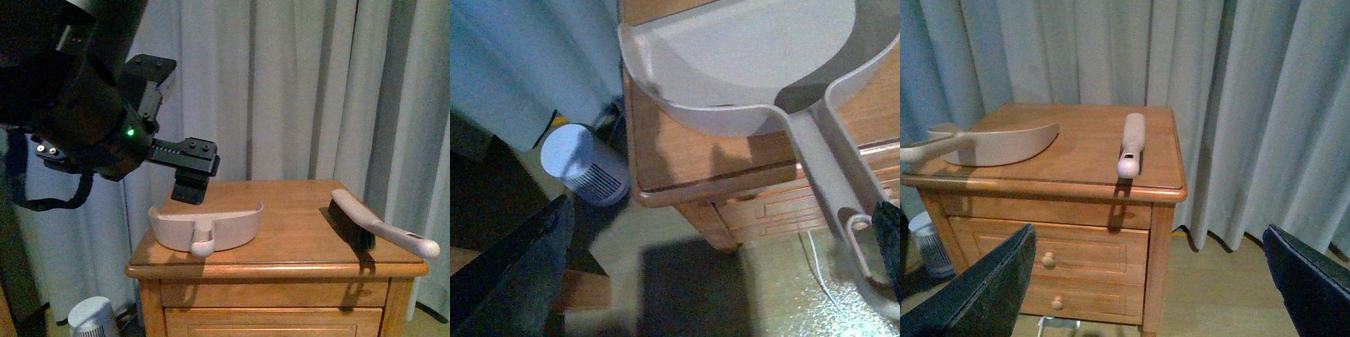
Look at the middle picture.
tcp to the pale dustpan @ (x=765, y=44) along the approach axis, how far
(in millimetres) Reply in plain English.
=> In the gripper's forward direction, the gap from the tips to the pale dustpan @ (x=765, y=44) measures 256 mm.
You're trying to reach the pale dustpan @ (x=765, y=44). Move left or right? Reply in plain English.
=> In this image, the pale dustpan @ (x=765, y=44) sits on the gripper's right.
